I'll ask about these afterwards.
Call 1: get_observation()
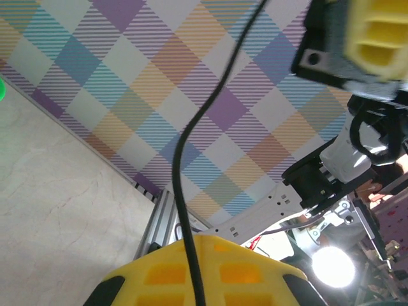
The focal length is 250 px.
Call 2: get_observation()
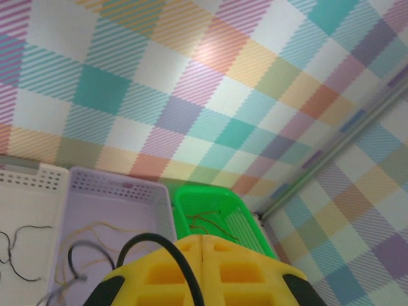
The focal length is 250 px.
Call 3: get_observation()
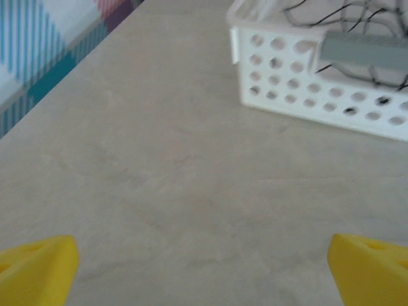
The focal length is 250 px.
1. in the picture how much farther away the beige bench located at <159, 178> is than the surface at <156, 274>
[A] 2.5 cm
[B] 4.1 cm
B
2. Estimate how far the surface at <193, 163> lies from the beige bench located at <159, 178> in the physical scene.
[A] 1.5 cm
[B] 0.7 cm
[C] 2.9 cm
C
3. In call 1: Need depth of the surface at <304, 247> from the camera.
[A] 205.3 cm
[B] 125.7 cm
B
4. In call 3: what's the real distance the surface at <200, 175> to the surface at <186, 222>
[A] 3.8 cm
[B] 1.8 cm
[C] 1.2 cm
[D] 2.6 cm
A
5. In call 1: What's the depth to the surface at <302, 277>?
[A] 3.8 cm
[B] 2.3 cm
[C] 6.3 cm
C
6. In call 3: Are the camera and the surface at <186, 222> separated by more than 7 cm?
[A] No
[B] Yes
B
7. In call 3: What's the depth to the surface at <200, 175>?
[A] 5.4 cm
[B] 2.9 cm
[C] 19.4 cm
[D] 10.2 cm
C
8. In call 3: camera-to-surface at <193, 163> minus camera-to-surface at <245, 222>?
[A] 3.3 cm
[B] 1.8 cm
A
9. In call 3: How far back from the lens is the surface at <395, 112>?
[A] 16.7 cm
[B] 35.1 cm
A
